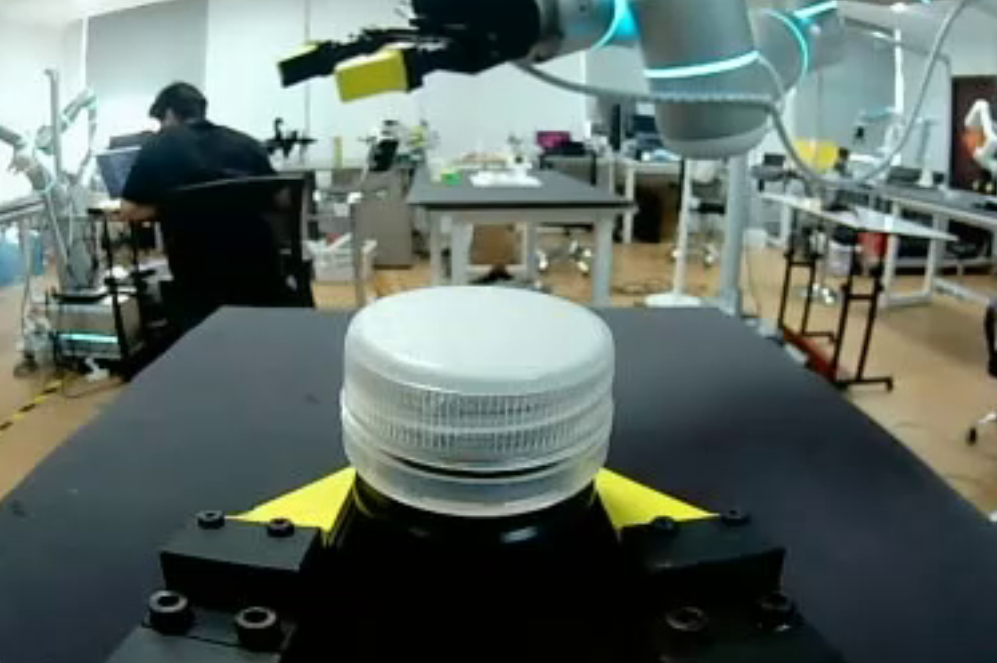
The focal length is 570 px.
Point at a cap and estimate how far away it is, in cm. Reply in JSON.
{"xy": [479, 391], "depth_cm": 7.9}
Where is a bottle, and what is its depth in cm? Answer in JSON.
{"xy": [474, 640], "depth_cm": 7.8}
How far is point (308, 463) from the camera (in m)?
0.39
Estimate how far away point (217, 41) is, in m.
4.09
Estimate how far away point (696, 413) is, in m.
0.46
